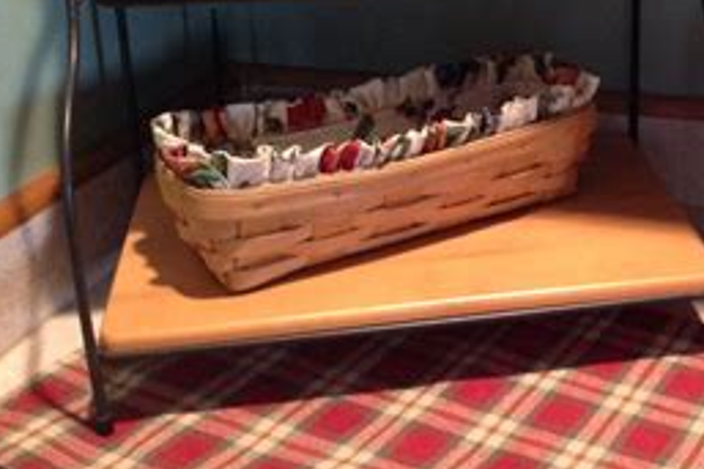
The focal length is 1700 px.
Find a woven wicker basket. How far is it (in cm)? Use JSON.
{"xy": [376, 204], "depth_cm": 124.0}
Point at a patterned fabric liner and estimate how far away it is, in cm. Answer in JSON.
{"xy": [365, 119], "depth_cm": 136.0}
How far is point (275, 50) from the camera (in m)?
1.566
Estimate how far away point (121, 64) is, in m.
1.422
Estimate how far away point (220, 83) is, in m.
1.571
